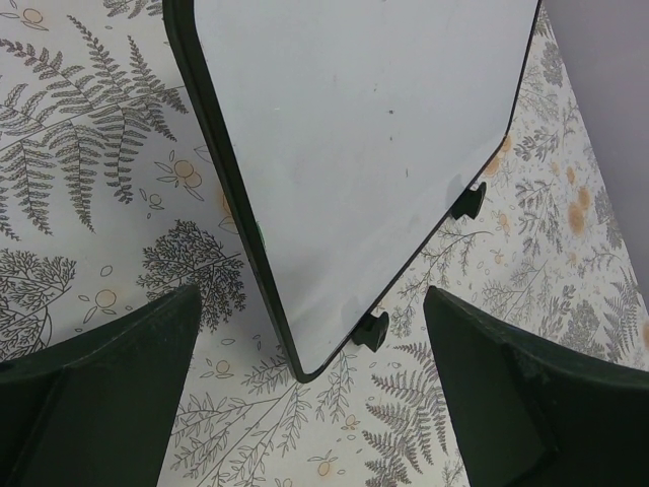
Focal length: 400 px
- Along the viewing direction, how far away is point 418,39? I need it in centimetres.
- Approximately 17 cm.
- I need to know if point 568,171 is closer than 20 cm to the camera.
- No.
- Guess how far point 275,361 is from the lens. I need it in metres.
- Approximately 0.24 m.
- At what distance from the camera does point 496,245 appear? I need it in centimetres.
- Approximately 38 cm.
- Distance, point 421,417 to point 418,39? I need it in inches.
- Approximately 10 in.
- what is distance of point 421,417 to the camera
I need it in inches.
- Approximately 12 in.
